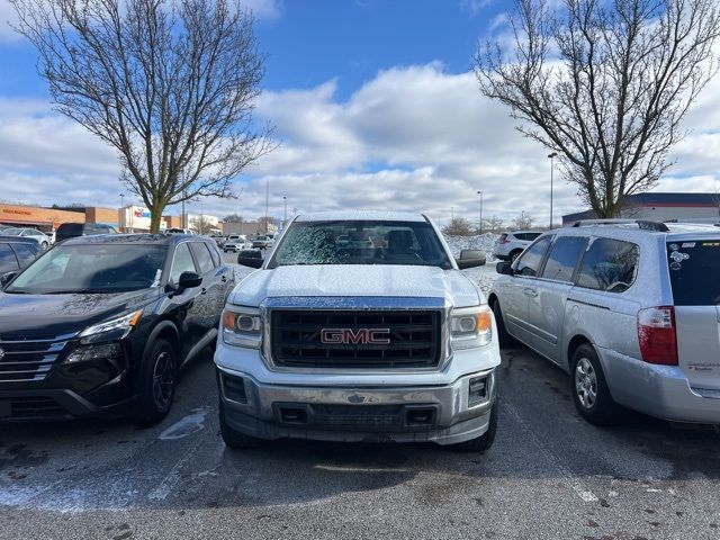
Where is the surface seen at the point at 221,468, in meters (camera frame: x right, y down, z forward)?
(-1.00, 1.42, 3.42)

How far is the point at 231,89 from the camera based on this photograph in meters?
11.0

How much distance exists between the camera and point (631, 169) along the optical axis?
34.9ft

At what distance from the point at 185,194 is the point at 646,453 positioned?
1139 centimetres

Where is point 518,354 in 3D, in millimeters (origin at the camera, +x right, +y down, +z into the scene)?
(2260, 1215, 6824)

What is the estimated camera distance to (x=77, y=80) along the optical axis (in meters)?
9.84

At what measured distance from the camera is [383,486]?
3.20 m

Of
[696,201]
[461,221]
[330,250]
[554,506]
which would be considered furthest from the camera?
[461,221]

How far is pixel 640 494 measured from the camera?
123 inches

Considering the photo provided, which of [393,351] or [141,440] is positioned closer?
[393,351]

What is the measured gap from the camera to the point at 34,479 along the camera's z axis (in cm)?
330

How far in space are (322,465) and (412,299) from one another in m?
1.42

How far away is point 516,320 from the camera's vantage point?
6363 mm

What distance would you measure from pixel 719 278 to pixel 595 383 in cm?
127

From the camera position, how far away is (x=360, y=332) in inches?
121

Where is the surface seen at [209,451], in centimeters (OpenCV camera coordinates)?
(-116, 141, 370)

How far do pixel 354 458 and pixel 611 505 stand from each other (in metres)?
1.72

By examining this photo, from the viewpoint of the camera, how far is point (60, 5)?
9578 millimetres

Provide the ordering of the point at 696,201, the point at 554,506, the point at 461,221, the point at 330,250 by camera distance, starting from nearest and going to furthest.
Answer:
the point at 554,506 → the point at 330,250 → the point at 696,201 → the point at 461,221

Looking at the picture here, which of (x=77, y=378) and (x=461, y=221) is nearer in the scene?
(x=77, y=378)

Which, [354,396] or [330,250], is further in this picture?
[330,250]

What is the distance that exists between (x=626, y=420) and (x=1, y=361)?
502cm

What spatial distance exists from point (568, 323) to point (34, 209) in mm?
70551
